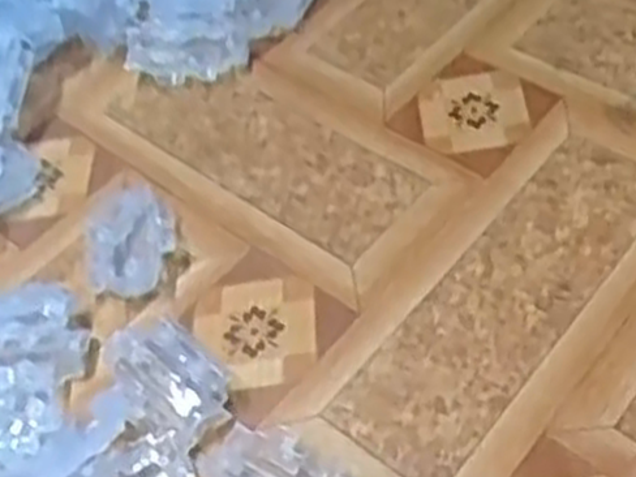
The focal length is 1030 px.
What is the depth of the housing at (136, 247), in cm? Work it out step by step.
Edges: (133, 184), (133, 297)
Real size ≈ 5.6 cm
Size in pixels = 297 − 184 = 113 px
Distance from the camera = focal length × real size ÷ size in pixels = 1030 × 5.6 ÷ 113 = 51.0 cm
